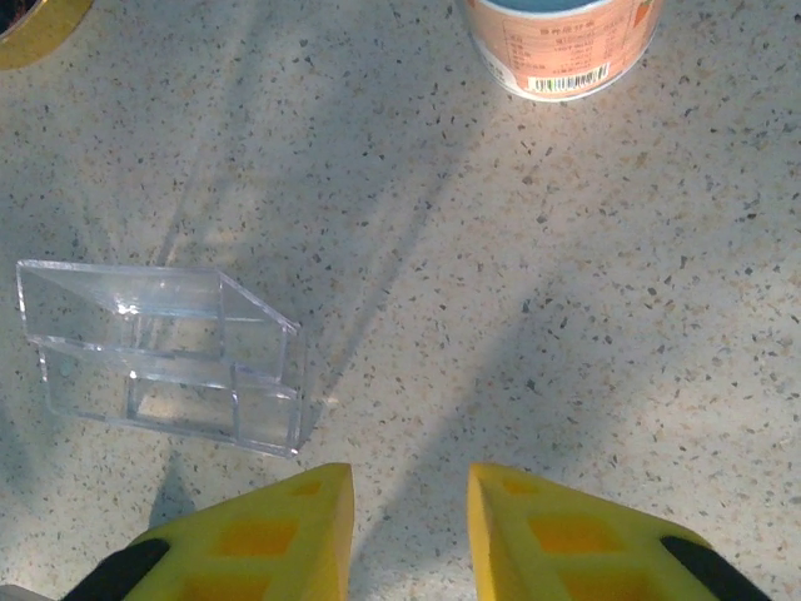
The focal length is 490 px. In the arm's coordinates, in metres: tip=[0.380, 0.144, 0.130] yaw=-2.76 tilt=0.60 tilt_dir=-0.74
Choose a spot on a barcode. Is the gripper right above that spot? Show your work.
Barcode: pixel (568, 83)
Going straight down, the gripper lands at: (489, 407)
Offset right in the picture ≈ 0.035 m
Offset up in the picture ≈ 0.125 m
Picture right, in the arm's axes = (cos(yaw), sin(yaw)) = (cos(-2.76), sin(-2.76)) = (-0.928, -0.372)
Picture up, in the arm's axes = (-sin(yaw), cos(yaw)) = (0.372, -0.928)
Move = offset right × picture right + offset up × picture up = 0.035 × (-0.928, -0.372) + 0.125 × (0.372, -0.928) = (0.014, -0.129) m
Goal = tip + move = (0.380, 0.144) + (0.014, -0.129) = (0.394, 0.015) m
Length of the move = √(0.014² + (-0.129)²) = 0.130 m
Lined up (within 0.02 m)? 0.130 ≥ 0.02, so no
